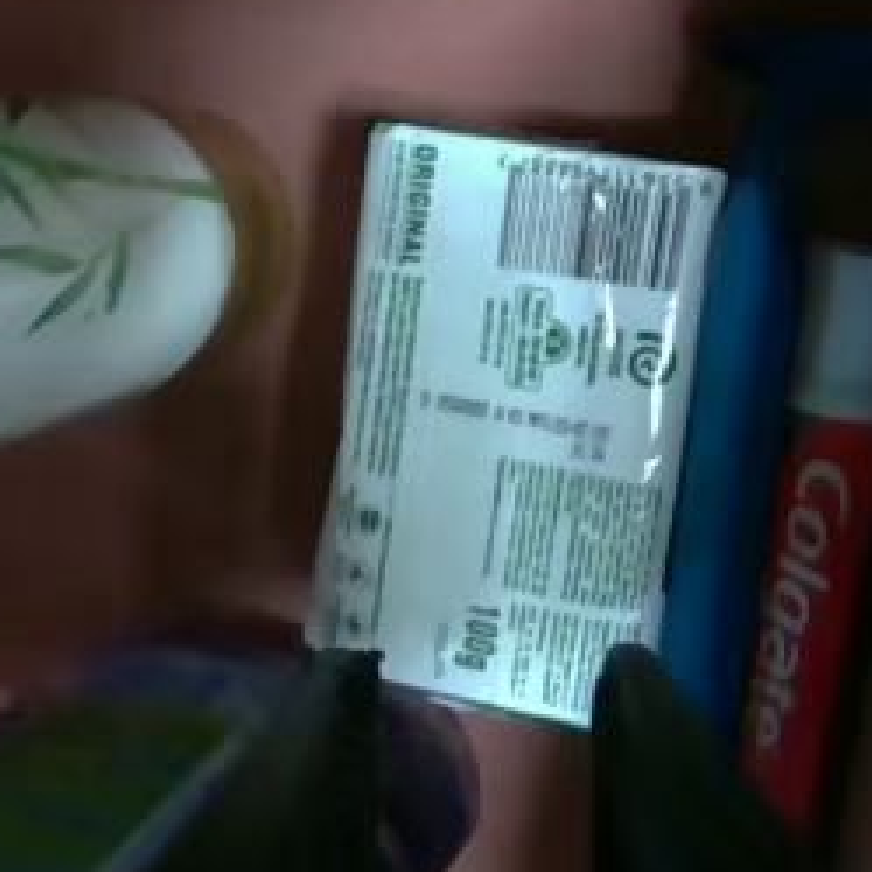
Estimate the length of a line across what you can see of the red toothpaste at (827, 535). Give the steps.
True size ≈ 1.3 cm
Endpoints: (777, 529), (871, 542)
Size in the image = √((871 - 777)² + (542 - 529)²) = 95 px
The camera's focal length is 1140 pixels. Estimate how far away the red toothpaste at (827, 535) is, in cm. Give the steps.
Depth = focal length × true size / size in the image = 1140 × 1.3 / 95 = 15.6 cm
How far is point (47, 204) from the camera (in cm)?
15.1
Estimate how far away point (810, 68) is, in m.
0.162
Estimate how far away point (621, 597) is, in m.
0.169
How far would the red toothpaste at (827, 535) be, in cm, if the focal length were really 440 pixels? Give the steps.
Depth = focal length × true size / size in the image = 440 × 1.3 / 95 = 6.0 cm
